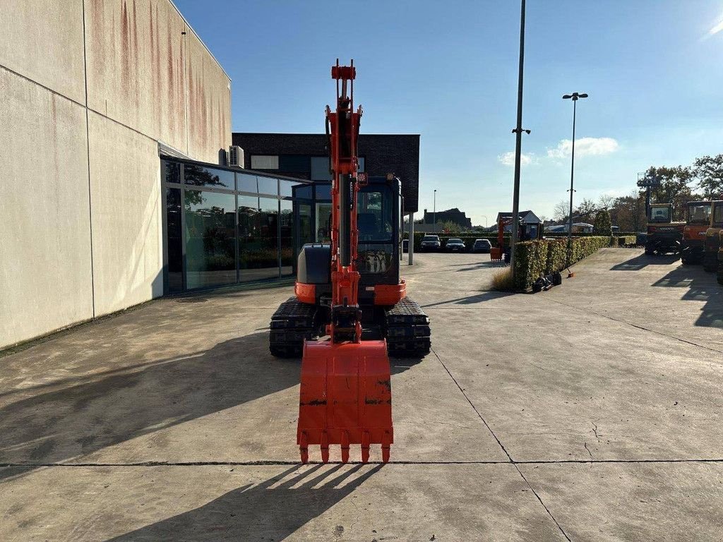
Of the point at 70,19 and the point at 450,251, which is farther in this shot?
the point at 450,251

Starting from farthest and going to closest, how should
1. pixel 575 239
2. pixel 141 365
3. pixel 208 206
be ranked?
1. pixel 575 239
2. pixel 208 206
3. pixel 141 365

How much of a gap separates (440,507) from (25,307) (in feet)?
25.6

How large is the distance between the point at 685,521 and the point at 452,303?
9.99m

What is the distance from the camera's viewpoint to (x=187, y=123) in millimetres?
16094

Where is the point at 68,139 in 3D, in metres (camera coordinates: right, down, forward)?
(-5.68, -2.55, 9.20)

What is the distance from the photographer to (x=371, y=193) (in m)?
7.18

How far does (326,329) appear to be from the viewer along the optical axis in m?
4.61

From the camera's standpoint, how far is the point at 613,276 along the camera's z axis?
19500 mm

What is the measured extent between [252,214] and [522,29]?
11.1 metres

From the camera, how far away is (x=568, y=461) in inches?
162

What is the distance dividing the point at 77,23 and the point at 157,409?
27.7ft

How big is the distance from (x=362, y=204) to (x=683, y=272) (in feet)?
60.2

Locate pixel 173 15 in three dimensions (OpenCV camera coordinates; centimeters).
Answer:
(-576, -783, 1452)

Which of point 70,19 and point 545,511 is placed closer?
point 545,511

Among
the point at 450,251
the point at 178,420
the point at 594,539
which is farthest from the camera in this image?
the point at 450,251

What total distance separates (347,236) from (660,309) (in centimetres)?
1114

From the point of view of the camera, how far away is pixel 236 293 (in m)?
14.7

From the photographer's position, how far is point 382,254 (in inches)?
285

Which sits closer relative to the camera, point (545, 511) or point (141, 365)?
point (545, 511)

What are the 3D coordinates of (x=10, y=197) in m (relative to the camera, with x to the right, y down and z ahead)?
(-5.64, -1.18, 7.64)

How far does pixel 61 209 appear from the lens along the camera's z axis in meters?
8.99

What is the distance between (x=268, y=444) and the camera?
4.41m
